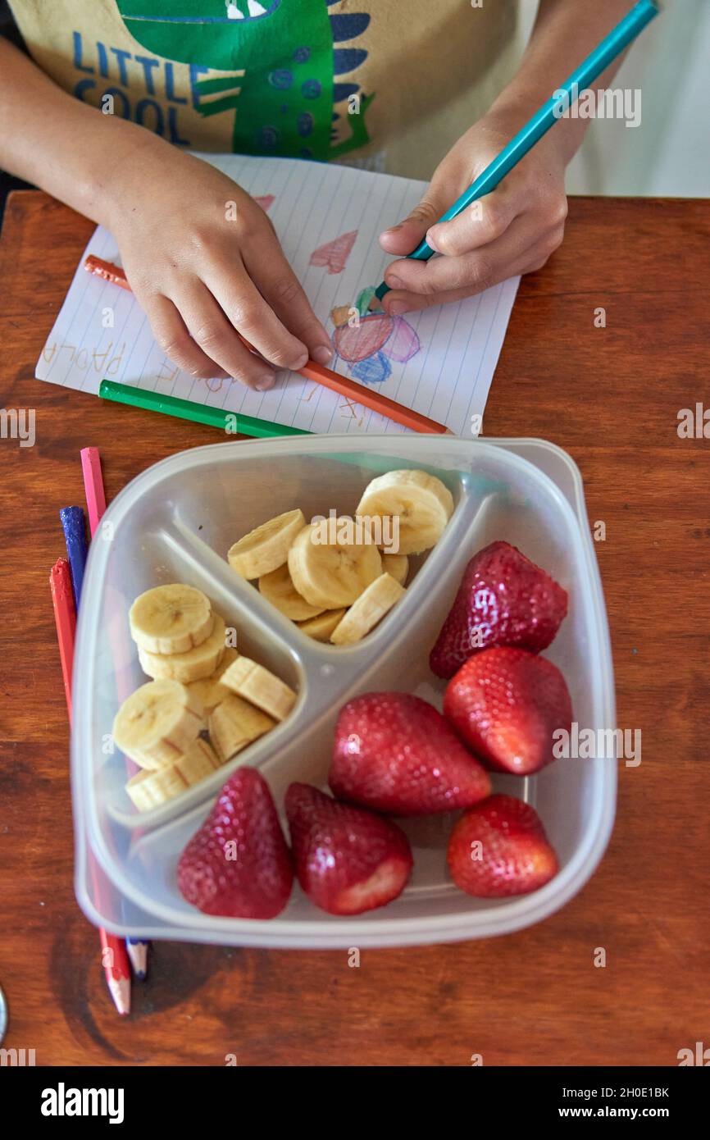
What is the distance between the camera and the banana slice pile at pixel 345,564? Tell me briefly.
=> 50.9 centimeters.
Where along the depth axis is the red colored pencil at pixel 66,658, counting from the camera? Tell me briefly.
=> Estimated at 50.8 centimeters.
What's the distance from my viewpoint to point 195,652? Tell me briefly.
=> Looks like 48.6 centimeters.
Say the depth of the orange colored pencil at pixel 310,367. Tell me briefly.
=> Close to 56.4 centimeters.
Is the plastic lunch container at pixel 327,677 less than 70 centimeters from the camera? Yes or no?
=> Yes
